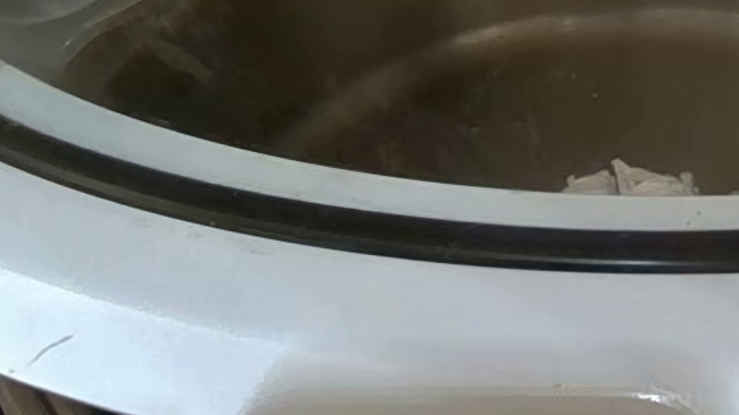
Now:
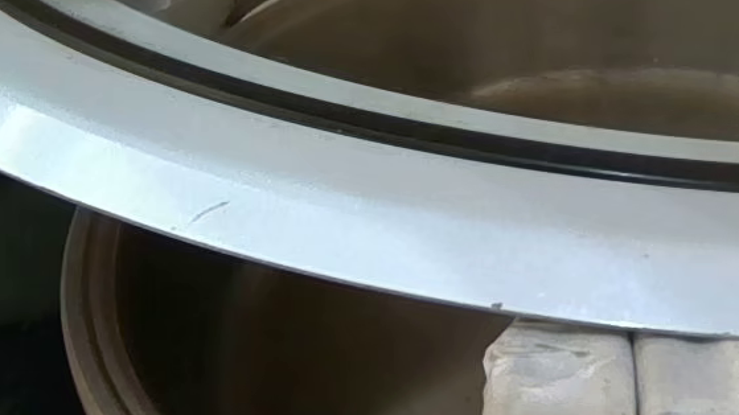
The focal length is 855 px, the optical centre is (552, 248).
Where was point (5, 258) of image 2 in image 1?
out of view
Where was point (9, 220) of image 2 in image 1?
out of view
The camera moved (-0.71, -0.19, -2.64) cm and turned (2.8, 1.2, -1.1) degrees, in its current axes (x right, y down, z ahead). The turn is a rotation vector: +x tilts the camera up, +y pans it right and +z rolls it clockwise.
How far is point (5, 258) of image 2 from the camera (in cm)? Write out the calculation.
Same point in image 1: out of view, so can't triangulate
Depth by eye ≈ 41.9 cm
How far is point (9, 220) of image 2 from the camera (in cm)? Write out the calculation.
Same point in image 1: out of view, so can't triangulate
Depth by eye ≈ 44.4 cm
